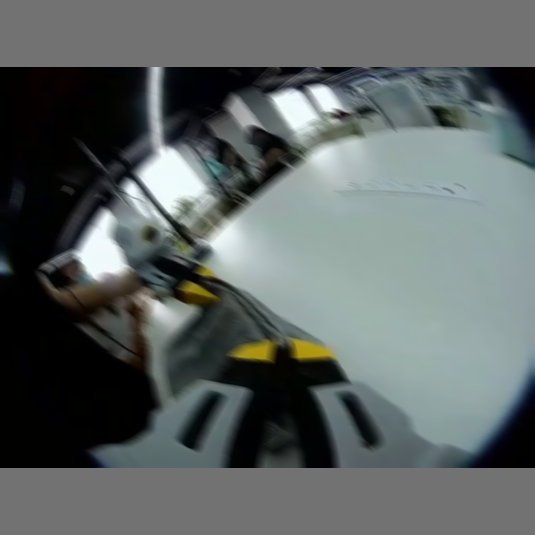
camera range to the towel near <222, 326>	7.6 inches
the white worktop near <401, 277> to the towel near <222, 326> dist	8.1 inches
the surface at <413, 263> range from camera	5.7 inches
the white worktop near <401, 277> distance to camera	5.8 inches
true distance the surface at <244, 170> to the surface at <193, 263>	94.2 inches
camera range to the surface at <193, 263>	9.6 inches
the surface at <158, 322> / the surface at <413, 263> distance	22.4 inches
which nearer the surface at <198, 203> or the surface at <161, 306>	the surface at <161, 306>
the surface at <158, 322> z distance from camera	15.5 inches
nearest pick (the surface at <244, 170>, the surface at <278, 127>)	the surface at <244, 170>
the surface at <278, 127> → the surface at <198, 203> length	102.5 inches
